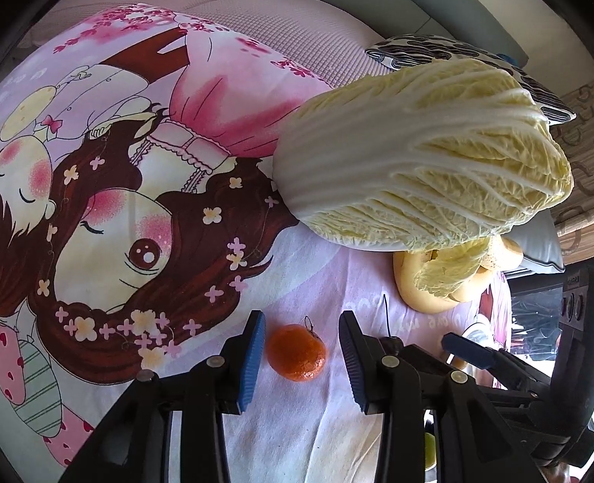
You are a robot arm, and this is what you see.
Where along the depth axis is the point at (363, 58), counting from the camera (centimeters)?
Approx. 31.9 centimeters
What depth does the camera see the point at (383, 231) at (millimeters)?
Approx. 118 millimeters
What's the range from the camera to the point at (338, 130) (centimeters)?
Approx. 9.9 centimeters
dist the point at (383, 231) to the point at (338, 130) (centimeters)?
Approx. 5.6 centimeters
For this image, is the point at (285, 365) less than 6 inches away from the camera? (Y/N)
Y
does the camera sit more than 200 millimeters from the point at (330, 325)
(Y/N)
N
